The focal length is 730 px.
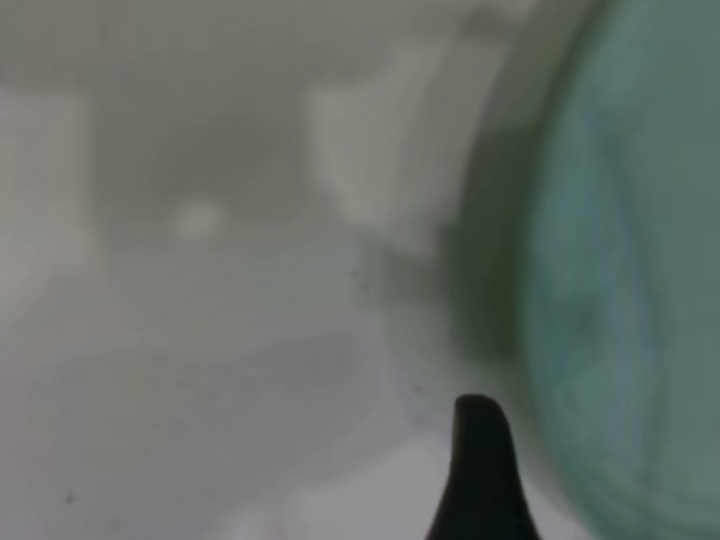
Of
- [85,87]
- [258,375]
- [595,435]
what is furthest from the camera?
[595,435]

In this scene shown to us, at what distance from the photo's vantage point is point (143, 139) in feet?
0.512

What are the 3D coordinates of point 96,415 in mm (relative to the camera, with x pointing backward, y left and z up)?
(-166, 59, -33)

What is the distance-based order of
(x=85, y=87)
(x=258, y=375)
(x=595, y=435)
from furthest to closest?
(x=595, y=435) → (x=258, y=375) → (x=85, y=87)

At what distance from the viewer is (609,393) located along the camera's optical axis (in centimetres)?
19.6

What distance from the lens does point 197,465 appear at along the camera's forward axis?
0.175m

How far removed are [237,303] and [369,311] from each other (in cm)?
3.2

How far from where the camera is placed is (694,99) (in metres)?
0.183

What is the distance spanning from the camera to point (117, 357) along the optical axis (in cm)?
16.4

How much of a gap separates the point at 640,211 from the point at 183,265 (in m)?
0.112

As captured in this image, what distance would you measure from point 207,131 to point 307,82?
24 millimetres

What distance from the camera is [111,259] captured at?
160 millimetres

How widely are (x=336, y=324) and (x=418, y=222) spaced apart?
0.103ft

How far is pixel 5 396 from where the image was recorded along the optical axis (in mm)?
160

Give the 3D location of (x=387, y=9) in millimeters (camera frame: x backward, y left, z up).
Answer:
(-163, -6, 57)

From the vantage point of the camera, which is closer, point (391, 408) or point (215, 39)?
point (215, 39)

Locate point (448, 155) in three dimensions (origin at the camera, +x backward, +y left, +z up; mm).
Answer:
(-174, -21, 27)

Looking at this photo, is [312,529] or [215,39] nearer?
[215,39]

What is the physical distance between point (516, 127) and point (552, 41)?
0.069 feet

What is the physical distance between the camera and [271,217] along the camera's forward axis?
166mm

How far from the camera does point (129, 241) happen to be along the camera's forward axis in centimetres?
16.0

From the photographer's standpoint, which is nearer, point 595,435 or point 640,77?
point 640,77

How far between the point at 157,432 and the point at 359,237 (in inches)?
2.56
